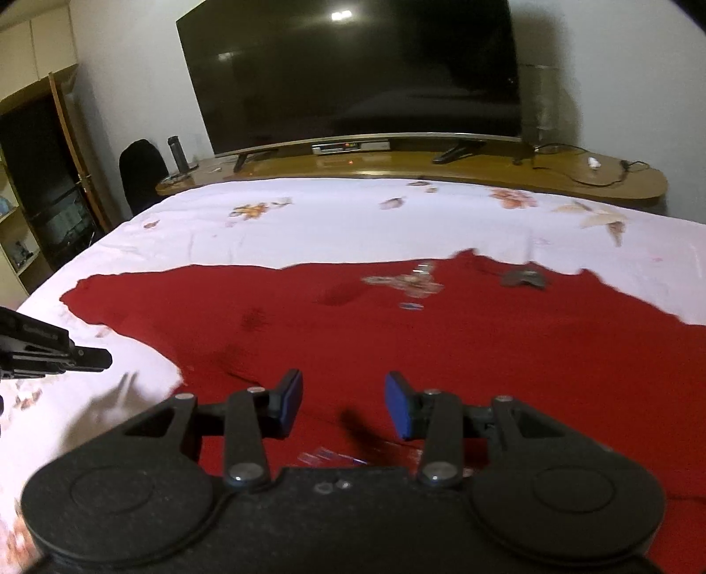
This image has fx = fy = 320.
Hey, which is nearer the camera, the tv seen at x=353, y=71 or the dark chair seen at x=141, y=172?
tv
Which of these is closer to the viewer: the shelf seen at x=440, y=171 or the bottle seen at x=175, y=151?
shelf
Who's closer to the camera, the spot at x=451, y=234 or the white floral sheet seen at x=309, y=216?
spot at x=451, y=234
